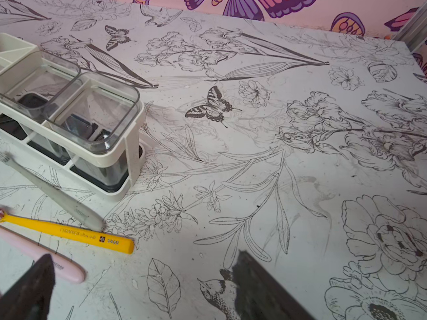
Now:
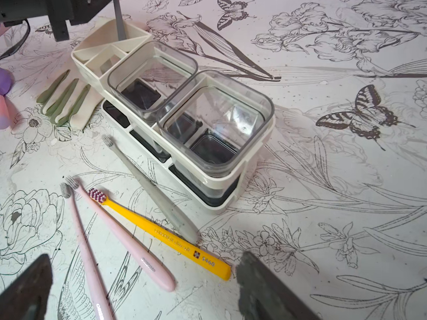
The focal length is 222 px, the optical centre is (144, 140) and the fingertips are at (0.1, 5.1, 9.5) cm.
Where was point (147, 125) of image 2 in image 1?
[37, 122]
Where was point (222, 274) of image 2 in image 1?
[126, 249]
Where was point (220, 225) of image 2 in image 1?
[122, 209]
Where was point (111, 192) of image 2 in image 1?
[10, 208]
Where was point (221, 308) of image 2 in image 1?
[128, 279]
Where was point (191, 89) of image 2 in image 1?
[77, 89]
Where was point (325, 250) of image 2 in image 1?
[200, 205]
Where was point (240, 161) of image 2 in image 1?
[120, 138]
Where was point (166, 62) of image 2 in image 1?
[54, 70]
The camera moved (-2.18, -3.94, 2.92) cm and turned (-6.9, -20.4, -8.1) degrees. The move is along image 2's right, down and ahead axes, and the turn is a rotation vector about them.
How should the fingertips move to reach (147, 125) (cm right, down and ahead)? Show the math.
Match in image 1: (37, 122)
Lens distortion: small
With the camera's turn undone = (37, 122) rotated by (6.9, 20.4, 8.1) degrees = (127, 89)
Shift in y = 89 − 125 = -36 px
Pixels from centre = 89 − 140 = -51 px
Depth = (focal length × move down − pixels from centre × move ahead) / shift = (222 × (-3.94) − (-51) × 2.92) / (-36) = (-874.68 − (-148.92)) / (-36) = -725.76 / (-36) = 20.2 cm
Right of the camera = (x − centre x) × depth / focal length = (147 − 144) × 20.2 / 222 = 0.3 cm
Down from the camera = (y − centre y) × depth / focal length = (125 − 140) × 20.2 / 222 = -1.4 cm
Offset = (right, down, depth) − fingertips = (0.3, -1.4, 20.2) − (0.1, 5.1, 9.5) = (0.2, -6.5, 10.7) cm
Would the fingertips close on that exact spot? no
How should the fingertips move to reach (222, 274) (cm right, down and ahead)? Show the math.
Match in image 1: (126, 249)
Lens distortion: small
With the camera's turn undone = (126, 249) rotated by (6.9, 20.4, 8.1) degrees = (192, 222)
Shift in y = 222 − 274 = -52 px
Pixels from centre = 222 − 140 = 82 px
Depth = (focal length × move down − pixels from centre × move ahead) / shift = (222 × (-3.94) − 82 × 2.92) / (-52) = (-874.68 − 239.44) / (-52) = -1114.12 / (-52) = 21.4 cm
Right of the camera ≈ 7.5 cm
Down from the camera ≈ 12.2 cm
Offset = (right, down, depth) − fingertips = (7.5, 12.2, 21.4) − (0.1, 5.1, 9.5) = (7.4, 7.1, 11.9) cm
Would the fingertips close on that exact spot? no
